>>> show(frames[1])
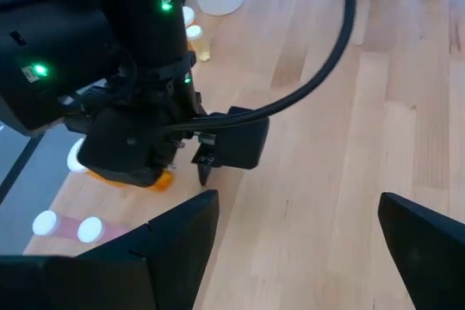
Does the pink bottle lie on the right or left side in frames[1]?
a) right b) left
b)
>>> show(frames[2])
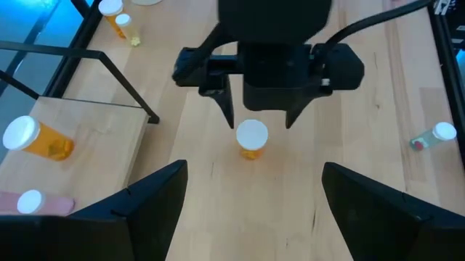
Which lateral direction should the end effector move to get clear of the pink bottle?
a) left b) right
b)
